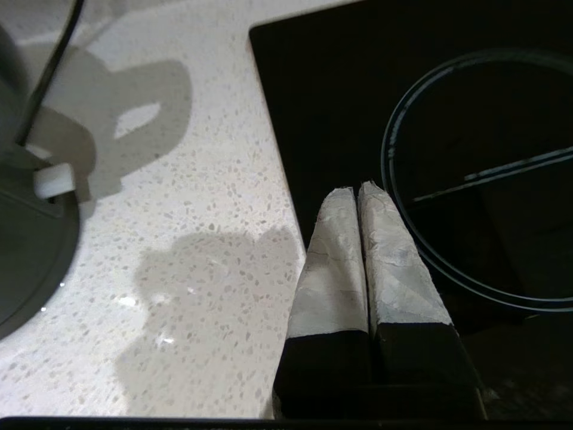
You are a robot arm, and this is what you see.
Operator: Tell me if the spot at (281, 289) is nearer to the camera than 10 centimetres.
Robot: nope
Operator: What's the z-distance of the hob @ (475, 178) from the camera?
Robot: Maybe 24.7 centimetres.
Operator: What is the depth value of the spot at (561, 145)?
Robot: Roughly 24.9 centimetres from the viewpoint.
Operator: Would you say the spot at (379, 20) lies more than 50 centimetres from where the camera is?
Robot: nope
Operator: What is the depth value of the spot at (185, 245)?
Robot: The spot at (185, 245) sits about 25.9 centimetres away.
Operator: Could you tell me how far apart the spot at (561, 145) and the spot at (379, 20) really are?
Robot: Just about 16.6 centimetres.
